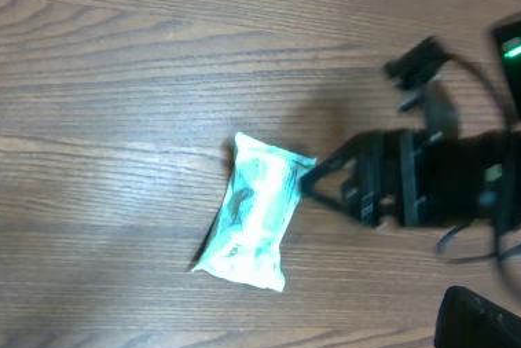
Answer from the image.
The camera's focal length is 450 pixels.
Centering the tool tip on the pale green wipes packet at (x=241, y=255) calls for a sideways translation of 0.040 m to the right.
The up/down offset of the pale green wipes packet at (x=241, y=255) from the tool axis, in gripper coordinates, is 0.179 m down.
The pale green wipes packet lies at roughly 0.390 m from the camera.
